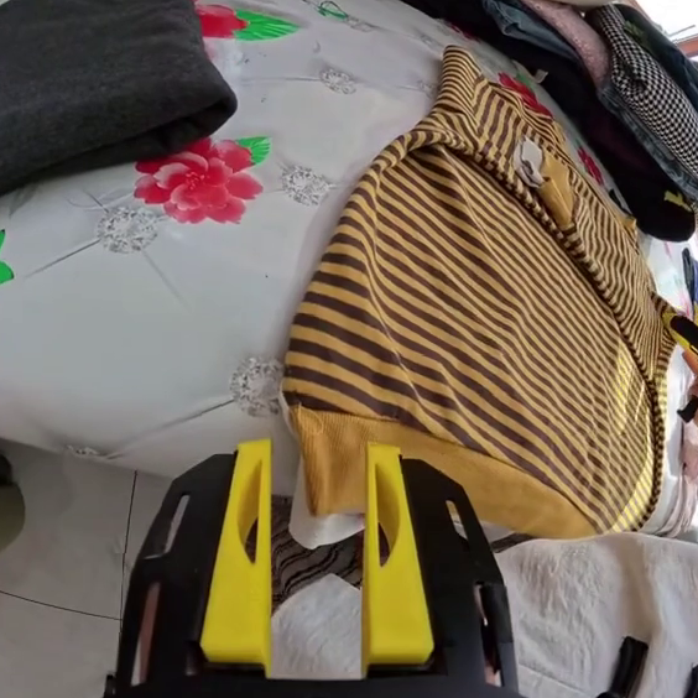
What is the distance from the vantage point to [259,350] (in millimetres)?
203

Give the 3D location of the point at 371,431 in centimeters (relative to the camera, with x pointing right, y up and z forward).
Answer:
(1.3, -4.6, 19.4)

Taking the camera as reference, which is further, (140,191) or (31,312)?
(140,191)

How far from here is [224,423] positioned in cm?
18.6

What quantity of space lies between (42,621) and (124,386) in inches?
45.63

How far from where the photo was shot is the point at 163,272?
7.34 inches

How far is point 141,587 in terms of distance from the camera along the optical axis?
5.6cm

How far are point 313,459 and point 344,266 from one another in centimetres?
11.4

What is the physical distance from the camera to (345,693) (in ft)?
0.120

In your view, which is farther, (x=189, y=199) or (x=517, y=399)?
(x=517, y=399)

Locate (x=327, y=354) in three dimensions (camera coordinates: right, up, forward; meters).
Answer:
(-0.012, -0.003, 0.193)

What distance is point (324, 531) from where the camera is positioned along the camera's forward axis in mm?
188

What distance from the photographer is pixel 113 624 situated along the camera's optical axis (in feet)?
2.151

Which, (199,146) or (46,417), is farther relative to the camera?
(199,146)

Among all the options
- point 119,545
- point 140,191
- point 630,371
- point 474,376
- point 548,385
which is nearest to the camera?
point 140,191

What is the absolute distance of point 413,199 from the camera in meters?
0.288

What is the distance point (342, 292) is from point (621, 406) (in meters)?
0.457

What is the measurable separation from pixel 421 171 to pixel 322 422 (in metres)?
0.247

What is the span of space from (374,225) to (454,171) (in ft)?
0.405

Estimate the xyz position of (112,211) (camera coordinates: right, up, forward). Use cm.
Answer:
(-13.9, 9.3, 17.9)

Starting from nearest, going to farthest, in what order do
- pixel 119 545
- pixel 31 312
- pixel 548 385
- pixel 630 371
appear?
pixel 31 312 < pixel 548 385 < pixel 630 371 < pixel 119 545

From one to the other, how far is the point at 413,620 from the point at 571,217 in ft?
1.556

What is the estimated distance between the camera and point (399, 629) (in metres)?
0.053
